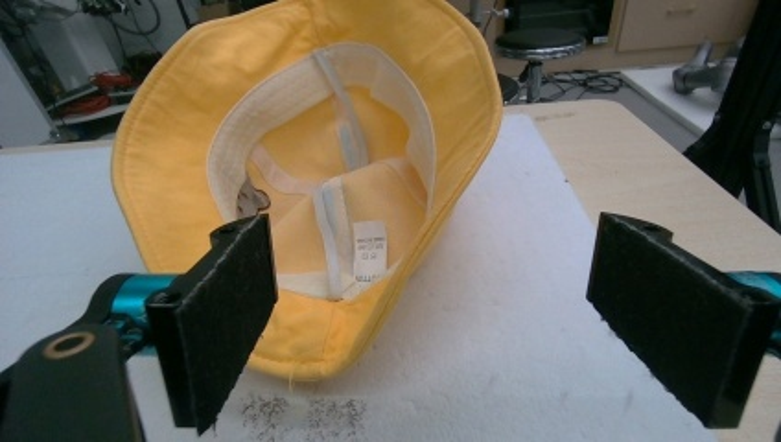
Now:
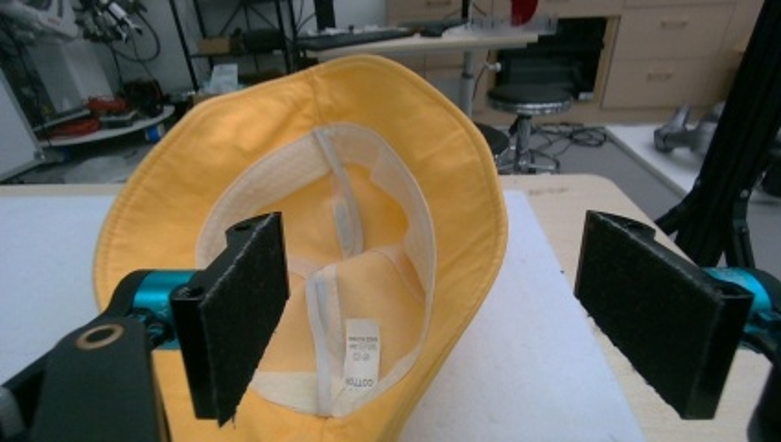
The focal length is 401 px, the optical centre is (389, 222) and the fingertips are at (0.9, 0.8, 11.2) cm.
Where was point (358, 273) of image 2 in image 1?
[363, 182]
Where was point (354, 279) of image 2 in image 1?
[360, 186]
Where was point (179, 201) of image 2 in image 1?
[186, 118]
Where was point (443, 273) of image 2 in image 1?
[442, 165]
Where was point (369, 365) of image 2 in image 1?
[377, 262]
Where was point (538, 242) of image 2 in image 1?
[544, 158]
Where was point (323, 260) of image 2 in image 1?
[329, 175]
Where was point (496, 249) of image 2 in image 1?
[490, 126]
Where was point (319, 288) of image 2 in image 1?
[326, 197]
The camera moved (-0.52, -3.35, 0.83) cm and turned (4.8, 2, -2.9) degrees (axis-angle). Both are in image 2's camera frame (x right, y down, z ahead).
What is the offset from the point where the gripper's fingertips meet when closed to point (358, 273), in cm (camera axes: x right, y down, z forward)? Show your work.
Match in image 1: (363, 182)
Lens distortion: small
With the camera's turn undone = (363, 182) rotated by (-4.8, -2, 2.9) degrees = (350, 214)
Disparity in y = 214 - 273 = -59 px
Pixels from centre = 214 - 222 = -8 px
Depth = (focal length * move down - pixels from centre * move ahead) / disparity = (401 * (-3.35) - (-8) * 0.83) / (-59) = (-1343.35 - (-6.64)) / (-59) = -1336.71 / (-59) = 22.7 cm
Right of the camera = (x - centre x) * depth / focal length = (358 - 389) * 22.7 / 401 = -1.8 cm
Down from the camera = (y - centre y) * depth / focal length = (273 - 222) * 22.7 / 401 = 2.9 cm
Offset = (right, down, depth) - fingertips = (-1.8, 2.9, 22.7) - (0.9, 0.8, 11.2) = (-2.7, 2.1, 11.5) cm
Between the fingers? no
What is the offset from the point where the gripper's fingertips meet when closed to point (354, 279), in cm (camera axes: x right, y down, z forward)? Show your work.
Match in image 1: (360, 186)
Lens distortion: small
With the camera's turn undone = (360, 186) rotated by (-4.8, -2, 2.9) degrees = (347, 218)
Disparity in y = 218 - 279 = -61 px
Pixels from centre = 218 - 222 = -4 px
Depth = (focal length * move down - pixels from centre * move ahead) / disparity = (401 * (-3.35) - (-4) * 0.83) / (-61) = (-1343.35 - (-3.32)) / (-61) = -1340.03 / (-61) = 22.0 cm
Right of the camera = (x - centre x) * depth / focal length = (354 - 389) * 22.0 / 401 = -1.9 cm
Down from the camera = (y - centre y) * depth / focal length = (279 - 222) * 22.0 / 401 = 3.1 cm
Offset = (right, down, depth) - fingertips = (-1.9, 3.1, 22.0) - (0.9, 0.8, 11.2) = (-2.8, 2.3, 10.8) cm
Between the fingers? no
